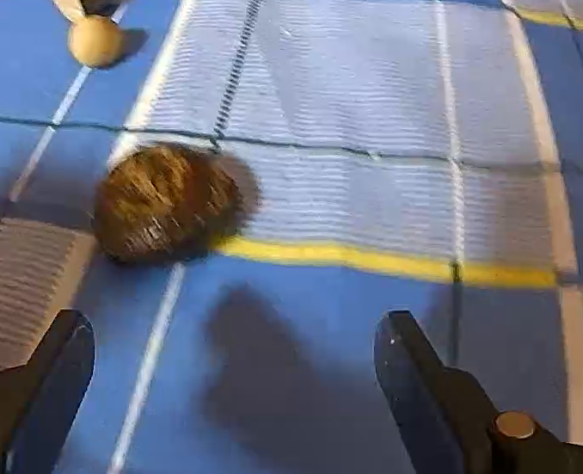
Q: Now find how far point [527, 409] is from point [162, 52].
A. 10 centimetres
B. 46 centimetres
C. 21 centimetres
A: C. 21 centimetres
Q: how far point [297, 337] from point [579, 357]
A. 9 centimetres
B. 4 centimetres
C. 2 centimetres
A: A. 9 centimetres
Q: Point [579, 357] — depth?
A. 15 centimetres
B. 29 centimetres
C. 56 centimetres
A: A. 15 centimetres
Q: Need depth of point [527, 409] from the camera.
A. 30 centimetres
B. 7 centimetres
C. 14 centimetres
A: C. 14 centimetres
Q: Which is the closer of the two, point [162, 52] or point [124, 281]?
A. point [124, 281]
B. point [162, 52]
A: A. point [124, 281]
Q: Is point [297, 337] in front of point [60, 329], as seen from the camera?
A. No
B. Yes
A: A. No
